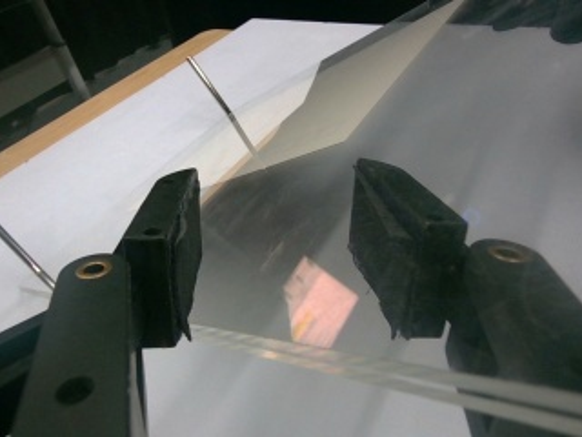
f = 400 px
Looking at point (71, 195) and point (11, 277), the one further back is point (71, 195).
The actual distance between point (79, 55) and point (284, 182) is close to 231.5 cm.
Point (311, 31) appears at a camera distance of 53.1 cm.
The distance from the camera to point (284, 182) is 30.5 cm.
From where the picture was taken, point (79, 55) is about 209.2 cm away.
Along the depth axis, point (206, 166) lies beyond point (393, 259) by 25.2 cm.
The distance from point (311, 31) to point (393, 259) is 51.8 cm.
